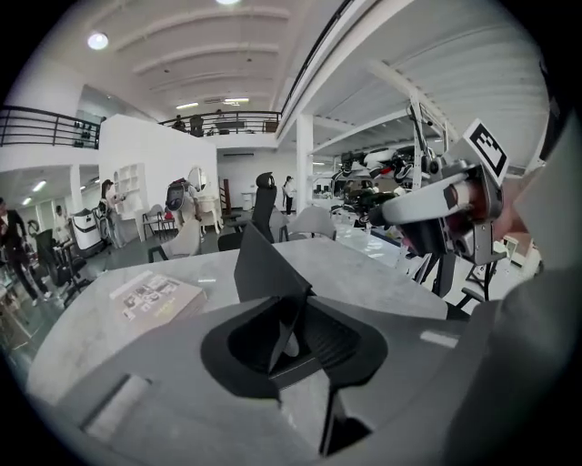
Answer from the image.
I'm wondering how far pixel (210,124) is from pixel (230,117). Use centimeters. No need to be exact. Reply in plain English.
Measured in 3D, the distance from pixel (230,117) to pixel (210,124) is 76 cm.
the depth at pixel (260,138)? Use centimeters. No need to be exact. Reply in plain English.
Seen from the camera, pixel (260,138) lies at a depth of 412 cm.
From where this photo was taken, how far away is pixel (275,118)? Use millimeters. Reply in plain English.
Measured from the camera, pixel (275,118) is 4229 mm away.
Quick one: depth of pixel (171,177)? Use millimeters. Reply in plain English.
In this image, the depth of pixel (171,177) is roughly 2624 mm.
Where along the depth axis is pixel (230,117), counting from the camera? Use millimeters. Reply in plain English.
Seen from the camera, pixel (230,117) lies at a depth of 3863 mm.
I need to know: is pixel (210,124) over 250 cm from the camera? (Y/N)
Y
